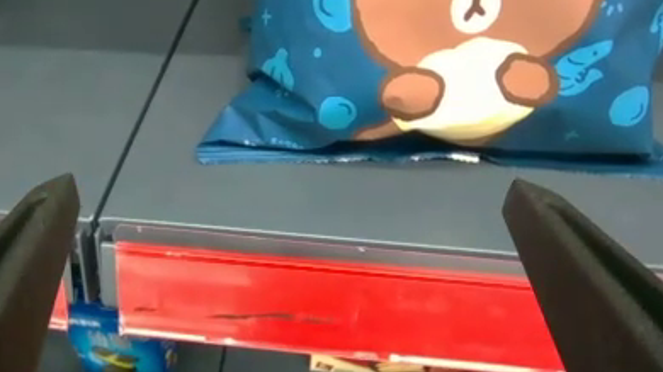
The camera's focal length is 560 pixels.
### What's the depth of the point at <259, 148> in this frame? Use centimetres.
24.8

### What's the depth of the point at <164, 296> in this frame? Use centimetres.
21.6

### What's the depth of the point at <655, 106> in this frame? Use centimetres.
30.1

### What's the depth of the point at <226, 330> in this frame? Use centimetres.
22.3

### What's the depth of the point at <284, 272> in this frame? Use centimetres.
21.4

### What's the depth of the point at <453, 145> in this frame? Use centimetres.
25.0

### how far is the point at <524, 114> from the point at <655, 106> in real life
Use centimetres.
11.3

